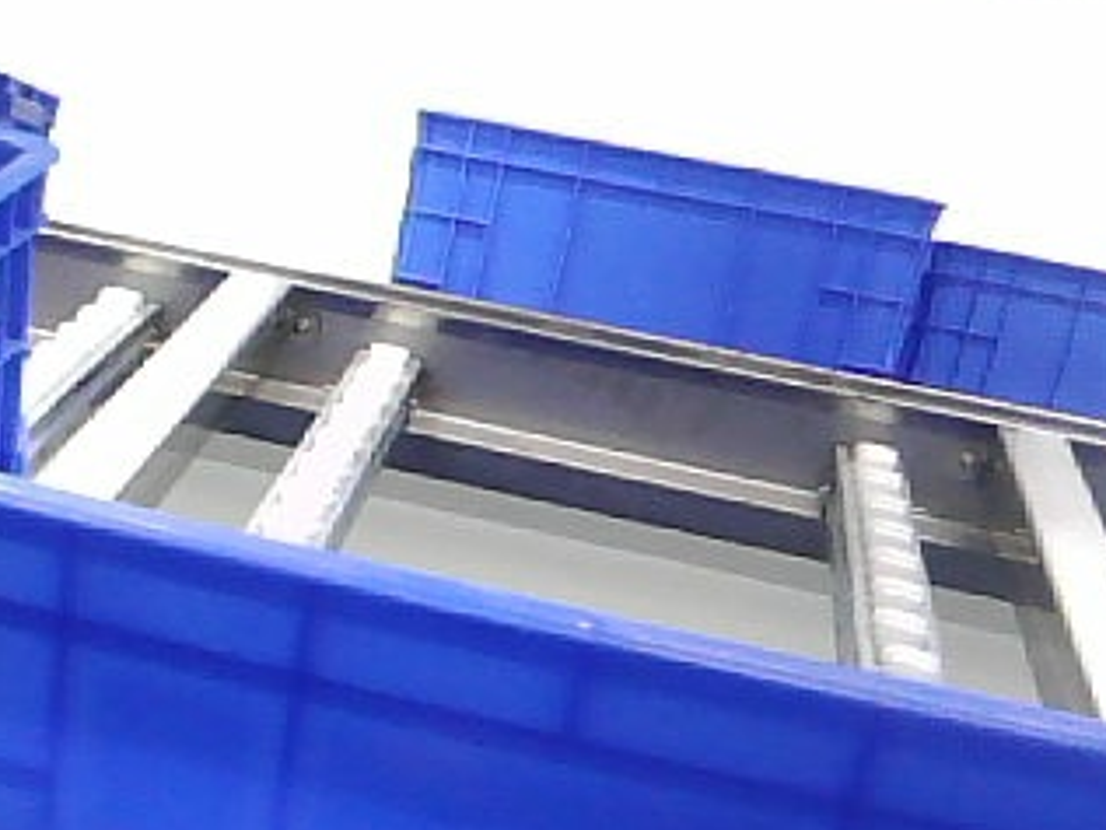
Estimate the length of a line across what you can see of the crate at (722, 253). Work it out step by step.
Real span ≈ 33.6 cm
Edge pixels: (411, 199), (917, 291)
Apparent span = √((917 − 411)² + (291 − 199)²) = 514 px
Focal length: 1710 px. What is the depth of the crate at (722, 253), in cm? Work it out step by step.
Distance = focal length × real span ÷ apparent span = 1710 × 33.6 ÷ 514 = 111.8 cm
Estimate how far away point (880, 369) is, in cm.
113.7
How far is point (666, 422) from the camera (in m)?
0.980
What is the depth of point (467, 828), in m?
0.431
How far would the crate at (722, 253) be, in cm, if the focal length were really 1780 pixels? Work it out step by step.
Distance = focal length × real span ÷ apparent span = 1780 × 33.6 ÷ 514 = 116.4 cm
